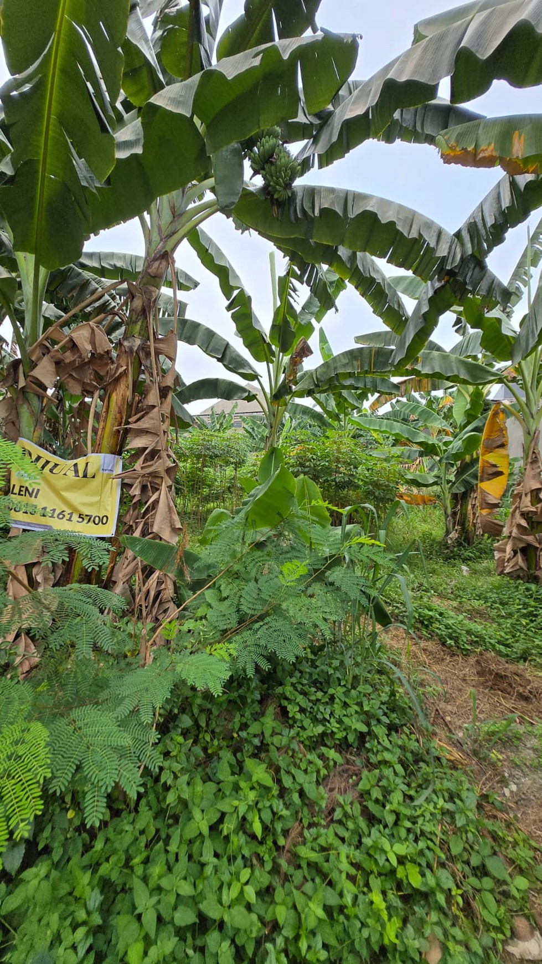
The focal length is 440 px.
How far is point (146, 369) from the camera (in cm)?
219.3
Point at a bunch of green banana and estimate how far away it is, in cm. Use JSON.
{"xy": [273, 163], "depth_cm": 243.8}
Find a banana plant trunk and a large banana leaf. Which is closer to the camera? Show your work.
Banana plant trunk: pixel (143, 440), depth ≈ 208.5 cm
Large banana leaf: pixel (215, 118), depth ≈ 184.9 cm
Depths: 184.9 < 208.5
Answer: large banana leaf
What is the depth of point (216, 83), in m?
1.78
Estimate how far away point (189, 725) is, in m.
1.80
